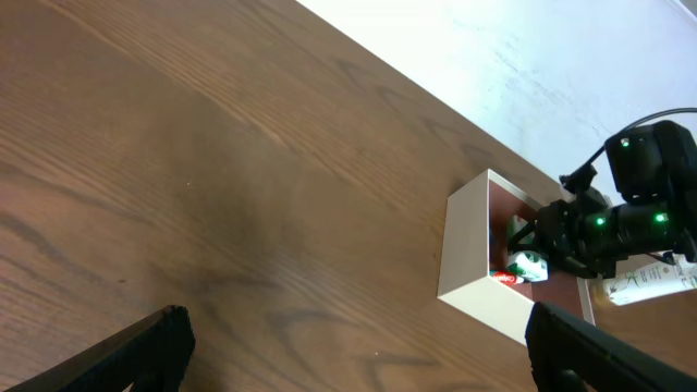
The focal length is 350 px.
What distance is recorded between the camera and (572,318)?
0.263ft

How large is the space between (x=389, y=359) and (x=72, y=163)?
1.263 ft

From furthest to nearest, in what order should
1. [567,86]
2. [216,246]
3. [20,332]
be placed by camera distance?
[567,86] → [216,246] → [20,332]

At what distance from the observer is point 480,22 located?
0.62 metres

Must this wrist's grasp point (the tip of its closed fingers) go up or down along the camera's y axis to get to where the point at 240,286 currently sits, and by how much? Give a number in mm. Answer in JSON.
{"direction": "down", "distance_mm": 58}

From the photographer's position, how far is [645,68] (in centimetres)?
61.1

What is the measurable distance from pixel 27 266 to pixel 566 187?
580 millimetres

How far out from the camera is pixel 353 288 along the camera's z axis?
0.42 meters

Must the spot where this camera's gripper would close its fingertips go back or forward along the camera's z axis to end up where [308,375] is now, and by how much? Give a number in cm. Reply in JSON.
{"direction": "forward", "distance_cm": 25.4}

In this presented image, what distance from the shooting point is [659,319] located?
737mm

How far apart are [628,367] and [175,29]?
579 mm

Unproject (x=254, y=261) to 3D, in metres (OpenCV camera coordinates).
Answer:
(-0.104, 0.070, 0.379)

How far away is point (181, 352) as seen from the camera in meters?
0.09

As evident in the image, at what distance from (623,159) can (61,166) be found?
0.56m

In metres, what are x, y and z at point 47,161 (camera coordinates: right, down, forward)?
(-0.285, -0.033, 0.328)

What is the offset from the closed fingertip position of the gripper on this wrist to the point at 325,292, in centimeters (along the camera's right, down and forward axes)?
(-2.9, 7.5, 30.7)

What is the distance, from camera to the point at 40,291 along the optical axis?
281 mm

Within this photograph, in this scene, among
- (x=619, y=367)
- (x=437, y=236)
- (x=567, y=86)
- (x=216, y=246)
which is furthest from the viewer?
(x=567, y=86)

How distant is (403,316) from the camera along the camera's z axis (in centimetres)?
43.7

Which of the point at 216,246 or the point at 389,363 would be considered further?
the point at 389,363

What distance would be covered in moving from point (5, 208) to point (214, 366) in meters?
0.22

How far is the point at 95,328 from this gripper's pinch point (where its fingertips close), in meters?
0.29

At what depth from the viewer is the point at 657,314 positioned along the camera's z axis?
745 millimetres

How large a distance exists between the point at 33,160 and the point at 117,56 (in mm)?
168

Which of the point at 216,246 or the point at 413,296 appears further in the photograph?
the point at 413,296

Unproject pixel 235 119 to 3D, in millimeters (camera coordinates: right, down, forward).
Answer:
(-151, -101, 461)

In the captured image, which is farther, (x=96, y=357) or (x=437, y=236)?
(x=437, y=236)
